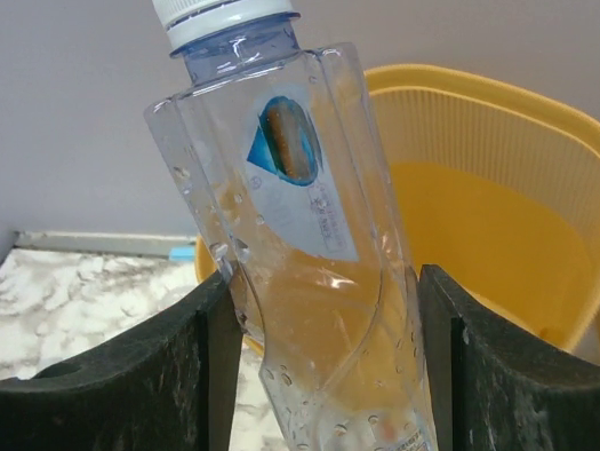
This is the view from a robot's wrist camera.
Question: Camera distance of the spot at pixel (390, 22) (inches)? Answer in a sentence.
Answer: The range from the camera to the spot at pixel (390, 22) is 14.7 in.

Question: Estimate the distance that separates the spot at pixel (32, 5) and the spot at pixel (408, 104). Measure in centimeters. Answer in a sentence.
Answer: The actual distance between the spot at pixel (32, 5) and the spot at pixel (408, 104) is close to 34.2 cm.

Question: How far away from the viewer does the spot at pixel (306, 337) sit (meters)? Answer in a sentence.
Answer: The camera sees the spot at pixel (306, 337) at a depth of 0.123 m.

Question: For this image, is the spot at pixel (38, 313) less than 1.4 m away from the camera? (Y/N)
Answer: Y

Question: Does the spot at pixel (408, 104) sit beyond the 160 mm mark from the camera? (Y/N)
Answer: Y

